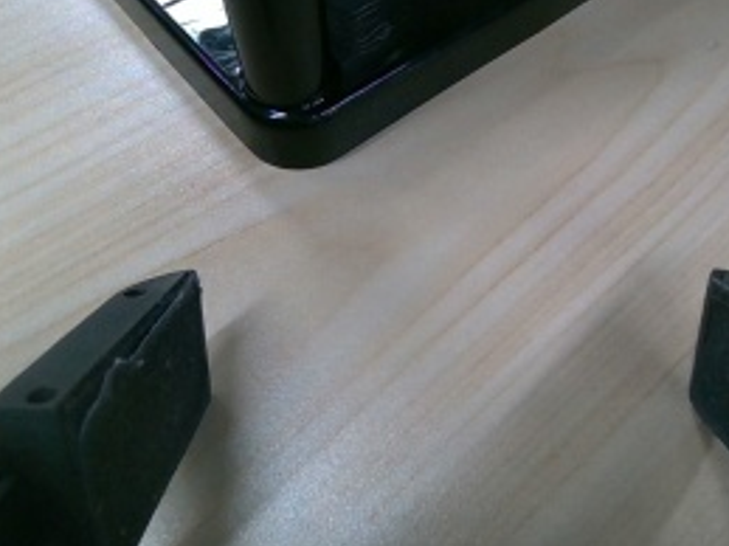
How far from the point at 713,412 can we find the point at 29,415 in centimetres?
8.9

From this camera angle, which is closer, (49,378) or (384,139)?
(49,378)

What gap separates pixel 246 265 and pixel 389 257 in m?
0.026

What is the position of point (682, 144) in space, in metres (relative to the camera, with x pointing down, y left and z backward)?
(-0.027, -0.066, -0.124)

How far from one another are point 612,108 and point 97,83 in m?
0.112

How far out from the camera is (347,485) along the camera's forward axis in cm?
9.6

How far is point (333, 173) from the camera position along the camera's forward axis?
0.123 meters

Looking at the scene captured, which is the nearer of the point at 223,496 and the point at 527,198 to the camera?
the point at 223,496

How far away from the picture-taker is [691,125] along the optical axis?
0.413 feet

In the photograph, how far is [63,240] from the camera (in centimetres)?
11.7

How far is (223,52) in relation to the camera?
122 mm

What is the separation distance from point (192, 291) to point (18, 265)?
1.97 inches

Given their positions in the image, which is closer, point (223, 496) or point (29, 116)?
point (223, 496)

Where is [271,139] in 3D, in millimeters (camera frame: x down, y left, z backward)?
(-26, 18, -118)

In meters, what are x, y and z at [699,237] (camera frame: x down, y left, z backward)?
(-0.007, -0.064, -0.113)

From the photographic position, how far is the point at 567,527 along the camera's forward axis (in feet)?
0.300

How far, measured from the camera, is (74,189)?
12.2 cm

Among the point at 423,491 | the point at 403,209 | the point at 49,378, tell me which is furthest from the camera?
the point at 403,209

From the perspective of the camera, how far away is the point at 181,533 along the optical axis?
0.094m

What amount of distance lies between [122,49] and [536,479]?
12.5cm

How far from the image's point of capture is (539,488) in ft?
0.309

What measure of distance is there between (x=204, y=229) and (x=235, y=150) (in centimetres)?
1.9

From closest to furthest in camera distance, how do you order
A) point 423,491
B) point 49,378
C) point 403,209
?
point 49,378, point 423,491, point 403,209
